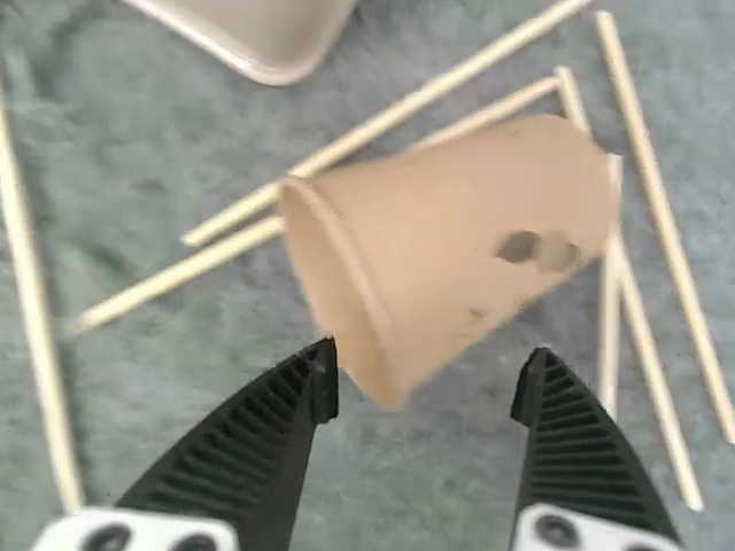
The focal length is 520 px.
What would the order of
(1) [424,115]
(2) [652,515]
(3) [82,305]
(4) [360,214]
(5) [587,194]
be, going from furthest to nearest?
(1) [424,115] > (3) [82,305] > (5) [587,194] > (4) [360,214] > (2) [652,515]

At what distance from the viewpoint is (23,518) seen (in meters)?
0.172

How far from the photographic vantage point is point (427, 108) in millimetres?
197

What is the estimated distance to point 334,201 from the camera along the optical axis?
4.97 inches

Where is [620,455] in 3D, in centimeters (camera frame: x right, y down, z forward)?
(4.5, 3.2, 9.1)

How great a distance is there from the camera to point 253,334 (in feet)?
0.609

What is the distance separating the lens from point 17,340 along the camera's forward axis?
0.170 meters

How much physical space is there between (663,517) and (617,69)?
0.593 feet

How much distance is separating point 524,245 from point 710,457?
6.40 inches

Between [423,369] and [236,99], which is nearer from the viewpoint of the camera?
[423,369]

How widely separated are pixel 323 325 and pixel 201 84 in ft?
0.305

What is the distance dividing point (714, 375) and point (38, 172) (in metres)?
0.271

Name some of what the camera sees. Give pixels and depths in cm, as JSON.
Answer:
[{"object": "paper cup", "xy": [448, 241], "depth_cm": 13.0}]

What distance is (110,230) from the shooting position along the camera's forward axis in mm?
176

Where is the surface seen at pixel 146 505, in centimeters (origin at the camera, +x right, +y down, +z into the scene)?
(-3.4, 3.7, 8.2)

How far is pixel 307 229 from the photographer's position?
0.521ft

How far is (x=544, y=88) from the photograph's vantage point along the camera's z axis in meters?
0.206

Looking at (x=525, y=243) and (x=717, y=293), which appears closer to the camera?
(x=525, y=243)
